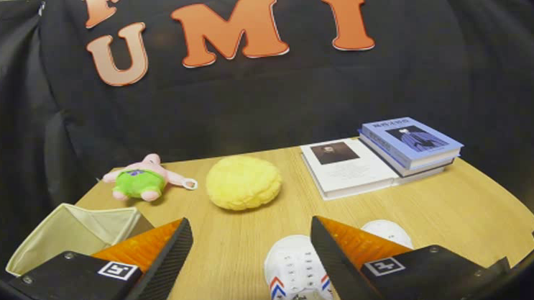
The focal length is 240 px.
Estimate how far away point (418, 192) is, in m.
0.40
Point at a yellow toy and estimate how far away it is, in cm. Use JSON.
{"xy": [241, 179], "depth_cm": 43.8}
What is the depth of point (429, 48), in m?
0.64
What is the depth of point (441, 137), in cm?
45.4
